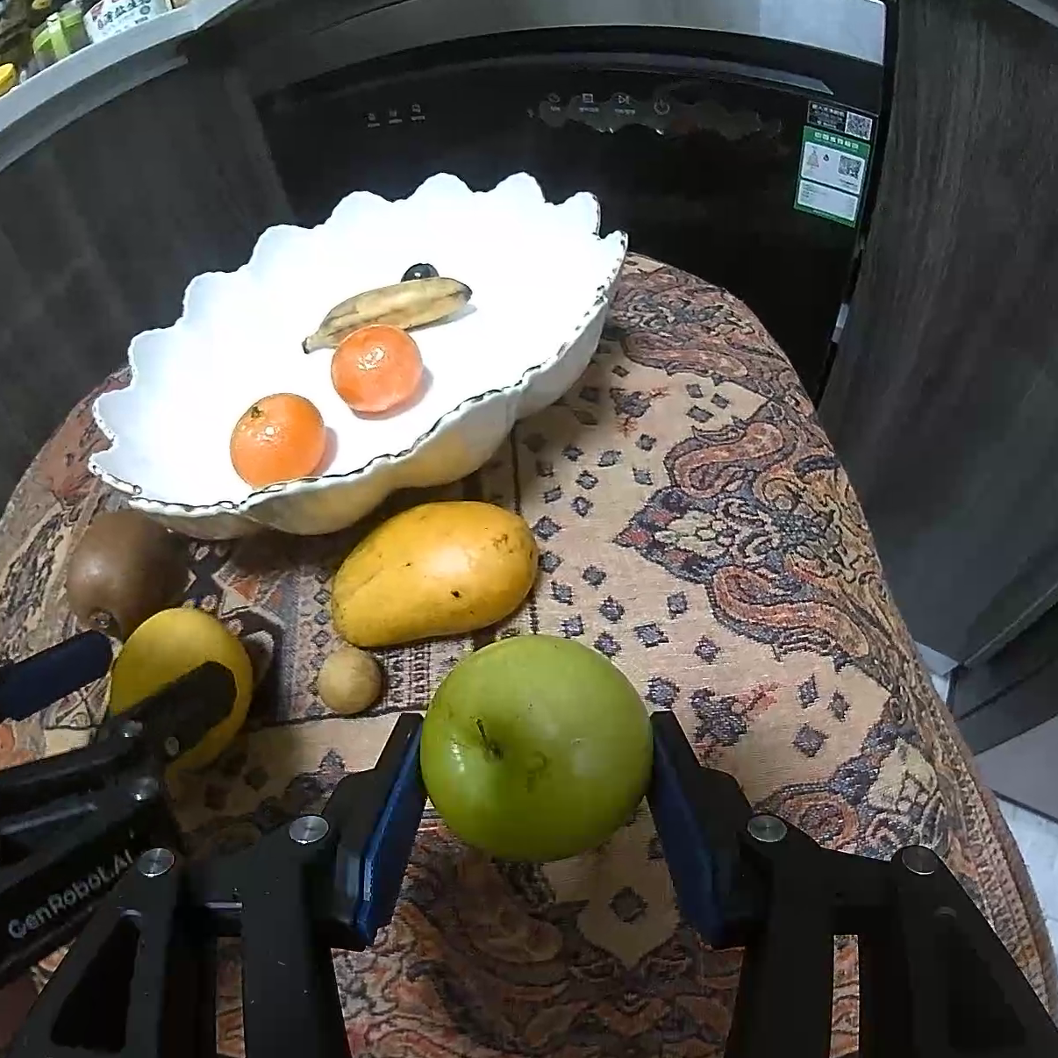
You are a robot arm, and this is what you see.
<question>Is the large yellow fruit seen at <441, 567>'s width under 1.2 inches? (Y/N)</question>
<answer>N</answer>
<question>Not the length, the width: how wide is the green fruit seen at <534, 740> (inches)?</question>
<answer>1.7 inches</answer>
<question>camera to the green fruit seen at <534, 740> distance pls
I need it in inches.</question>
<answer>3.6 inches</answer>
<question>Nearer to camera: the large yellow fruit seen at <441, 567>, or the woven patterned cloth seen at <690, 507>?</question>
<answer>the large yellow fruit</answer>
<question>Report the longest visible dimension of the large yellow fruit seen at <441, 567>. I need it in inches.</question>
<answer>2.9 inches</answer>
